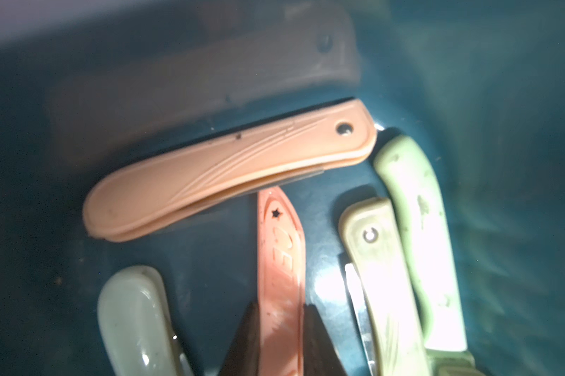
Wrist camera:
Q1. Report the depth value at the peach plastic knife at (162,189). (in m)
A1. Approximately 0.078 m.

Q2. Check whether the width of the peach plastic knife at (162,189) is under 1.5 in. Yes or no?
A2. Yes

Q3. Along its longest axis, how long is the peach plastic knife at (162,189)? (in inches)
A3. 3.9 in end to end.

